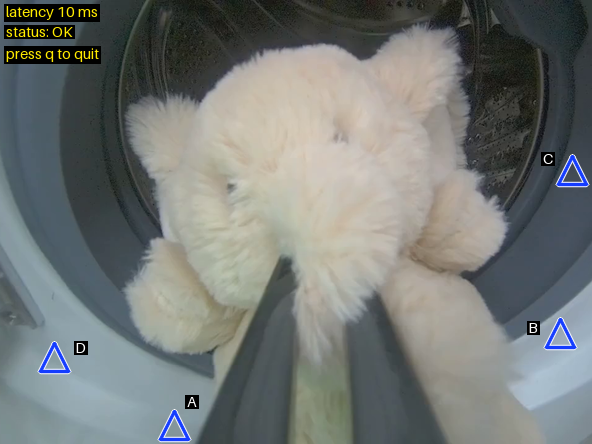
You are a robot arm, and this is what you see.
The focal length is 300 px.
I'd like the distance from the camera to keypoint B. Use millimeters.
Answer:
200 millimeters.
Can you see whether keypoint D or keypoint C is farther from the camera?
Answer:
Keypoint D.
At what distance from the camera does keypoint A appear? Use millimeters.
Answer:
252 millimeters.
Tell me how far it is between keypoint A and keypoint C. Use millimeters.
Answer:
348 millimeters.
